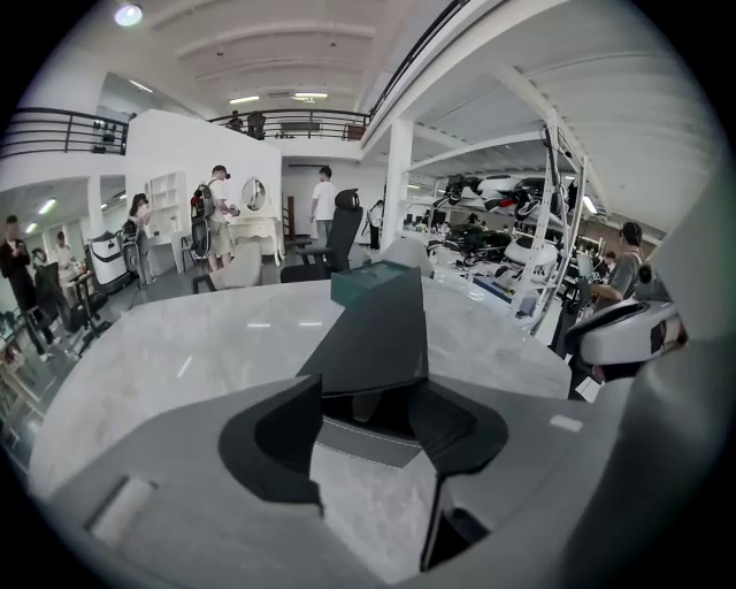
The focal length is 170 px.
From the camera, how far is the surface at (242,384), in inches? Approx. 8.6 in
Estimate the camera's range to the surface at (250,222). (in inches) Approx. 97.8 in
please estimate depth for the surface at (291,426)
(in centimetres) Approx. 6.0 cm
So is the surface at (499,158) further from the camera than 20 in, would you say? Yep
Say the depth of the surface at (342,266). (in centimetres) Approx. 141.5 cm
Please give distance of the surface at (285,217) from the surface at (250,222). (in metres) Approx. 1.960 m
